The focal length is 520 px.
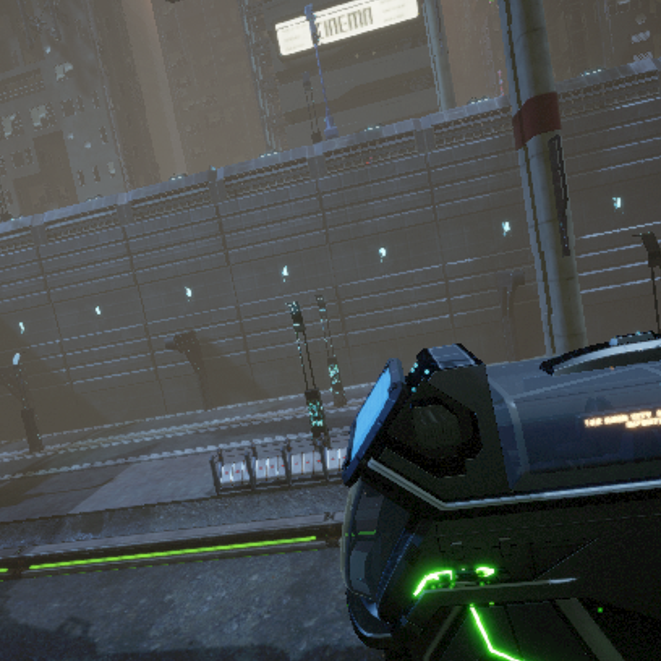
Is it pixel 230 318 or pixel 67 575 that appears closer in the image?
pixel 67 575

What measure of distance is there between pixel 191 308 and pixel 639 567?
2822cm

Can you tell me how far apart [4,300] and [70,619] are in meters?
26.1

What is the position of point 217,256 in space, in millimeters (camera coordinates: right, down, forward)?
(-6735, -4304, 30408)

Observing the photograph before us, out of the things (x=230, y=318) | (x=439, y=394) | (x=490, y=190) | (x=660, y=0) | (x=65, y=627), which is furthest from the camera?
(x=660, y=0)

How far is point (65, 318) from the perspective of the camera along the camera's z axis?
31.9 metres

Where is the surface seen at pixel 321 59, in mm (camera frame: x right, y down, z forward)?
(-835, -20270, 40001)

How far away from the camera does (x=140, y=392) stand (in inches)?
1257

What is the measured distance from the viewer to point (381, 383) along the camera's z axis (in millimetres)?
7916

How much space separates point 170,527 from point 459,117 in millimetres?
24991

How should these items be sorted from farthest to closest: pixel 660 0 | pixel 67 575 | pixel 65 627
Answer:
pixel 660 0, pixel 67 575, pixel 65 627

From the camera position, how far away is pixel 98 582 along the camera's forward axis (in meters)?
14.1

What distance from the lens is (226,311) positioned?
30.7 m

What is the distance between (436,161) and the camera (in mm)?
28813

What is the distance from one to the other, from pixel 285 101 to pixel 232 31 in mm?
34743

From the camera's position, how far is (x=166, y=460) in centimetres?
2148

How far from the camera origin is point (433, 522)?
5.99m

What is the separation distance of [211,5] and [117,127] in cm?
3123

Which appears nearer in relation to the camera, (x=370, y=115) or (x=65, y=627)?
(x=65, y=627)

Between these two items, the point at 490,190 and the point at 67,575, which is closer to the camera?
the point at 67,575

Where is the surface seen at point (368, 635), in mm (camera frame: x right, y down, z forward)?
(455, 3777, 6280)

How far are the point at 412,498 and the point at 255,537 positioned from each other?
32.7ft

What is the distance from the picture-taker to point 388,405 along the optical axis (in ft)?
19.5
